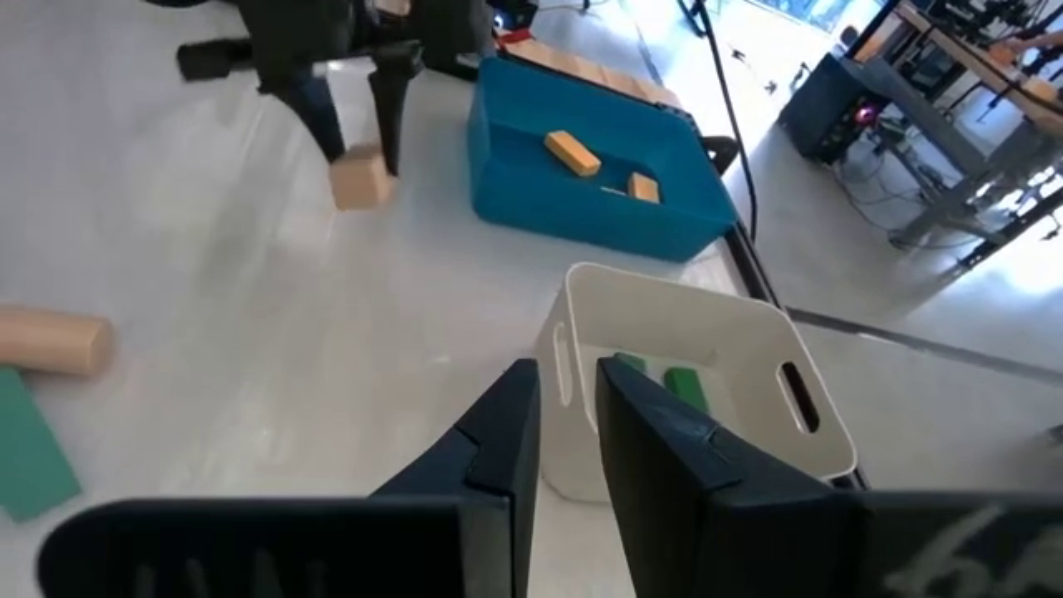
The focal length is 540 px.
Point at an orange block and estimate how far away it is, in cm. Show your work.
Location: (567, 148)
Edge pixels: (550, 133), (595, 173)
Apparent size = sqrt((595 - 550)^2 + (173 - 133)^2) = 60 px
Real size ≈ 6.3 cm
Distance from the camera = focal length * real size / apparent size = 540 * 6.3 / 60 = 56.7 cm
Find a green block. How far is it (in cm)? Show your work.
Location: (681, 376)
Edge pixels: (668, 369), (704, 398)
Apparent size = sqrt((704 - 668)^2 + (398 - 369)^2) = 46 px
Real size ≈ 3.4 cm
Distance from the camera = focal length * real size / apparent size = 540 * 3.4 / 46 = 39.9 cm
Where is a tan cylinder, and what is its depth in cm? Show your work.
Location: (53, 341)
Edge pixels: (50, 371), (58, 312)
Apparent size = sqrt((58 - 50)^2 + (371 - 312)^2) = 60 px
Real size ≈ 2.9 cm
Distance from the camera = focal length * real size / apparent size = 540 * 2.9 / 60 = 26.1 cm
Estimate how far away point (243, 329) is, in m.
0.33
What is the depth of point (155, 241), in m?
0.34
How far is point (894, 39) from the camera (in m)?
3.15
